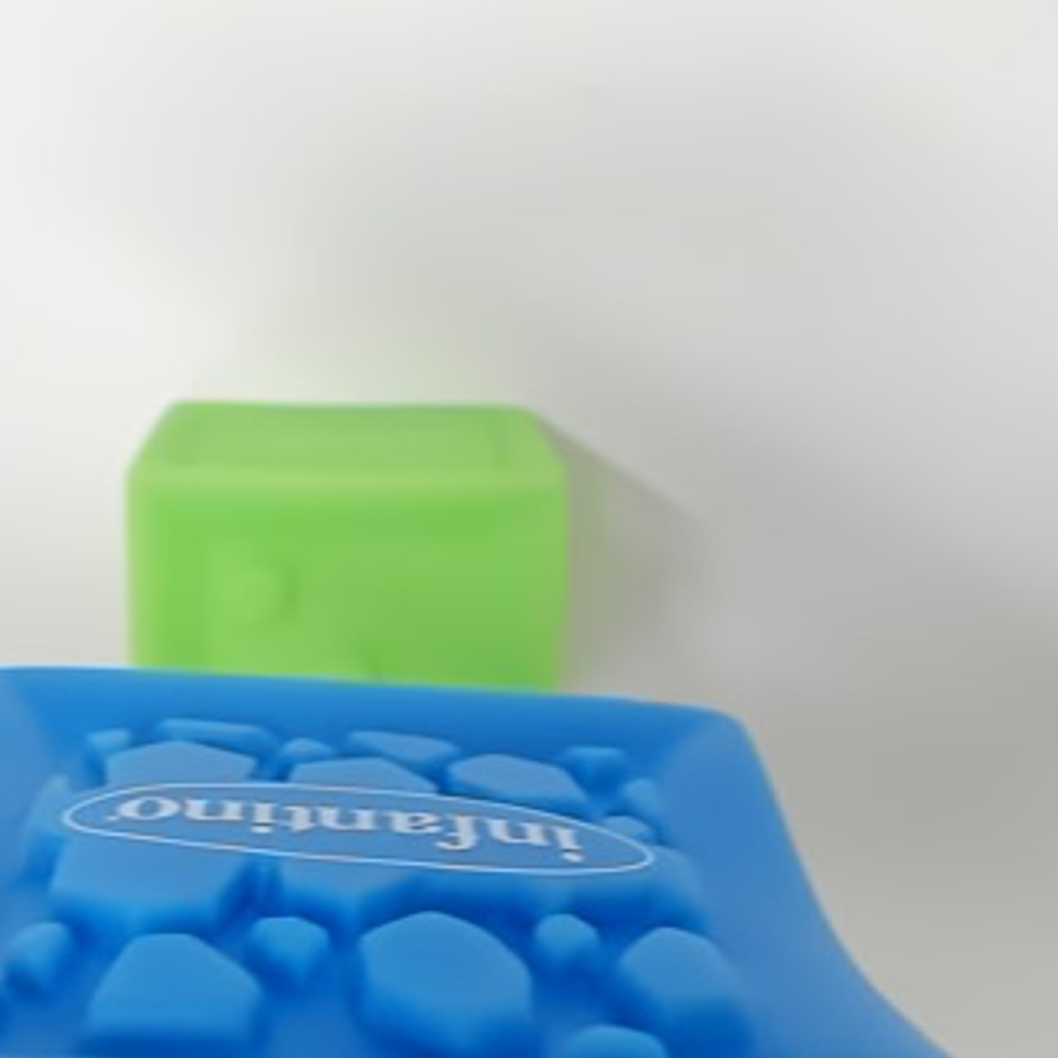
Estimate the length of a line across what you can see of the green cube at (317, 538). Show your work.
Actual span ≈ 5.3 cm
Edge pixels: (133, 530), (567, 549)
Span in the image = sqrt((567 - 133)^2 + (549 - 530)^2) = 434 px
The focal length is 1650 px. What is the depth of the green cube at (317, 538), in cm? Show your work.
Distance from the camera = focal length * actual span / span in the image = 1650 * 5.3 / 434 = 20.1 cm
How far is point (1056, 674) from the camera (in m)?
0.259
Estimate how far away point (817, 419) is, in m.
0.247
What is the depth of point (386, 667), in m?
0.204
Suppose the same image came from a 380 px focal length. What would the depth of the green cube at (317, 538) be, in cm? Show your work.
Distance from the camera = focal length * actual span / span in the image = 380 * 5.3 / 434 = 4.6 cm
